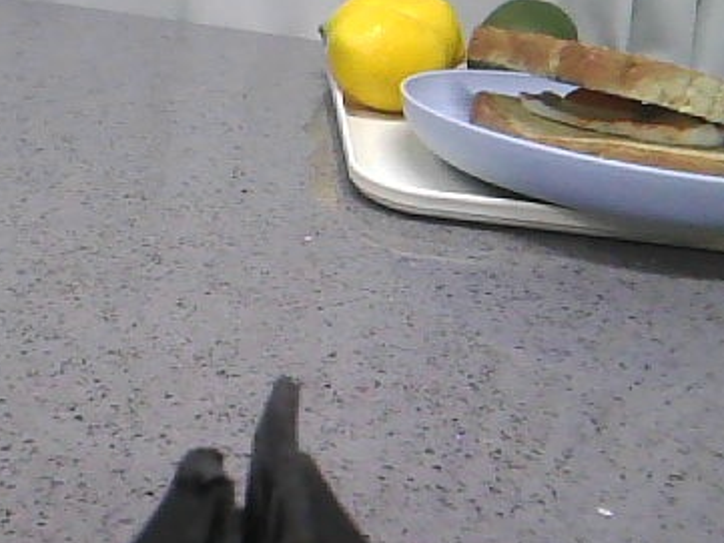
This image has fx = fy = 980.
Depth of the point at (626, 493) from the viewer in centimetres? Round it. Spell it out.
twenty-eight centimetres

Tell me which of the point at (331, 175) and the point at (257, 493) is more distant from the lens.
the point at (331, 175)

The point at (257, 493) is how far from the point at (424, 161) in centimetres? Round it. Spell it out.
forty-three centimetres

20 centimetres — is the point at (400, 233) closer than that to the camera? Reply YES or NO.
NO

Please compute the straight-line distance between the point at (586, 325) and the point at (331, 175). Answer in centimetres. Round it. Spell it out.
sixteen centimetres

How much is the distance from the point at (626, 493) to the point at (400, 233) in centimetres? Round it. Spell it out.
eighteen centimetres

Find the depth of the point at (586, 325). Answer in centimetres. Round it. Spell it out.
thirty-eight centimetres

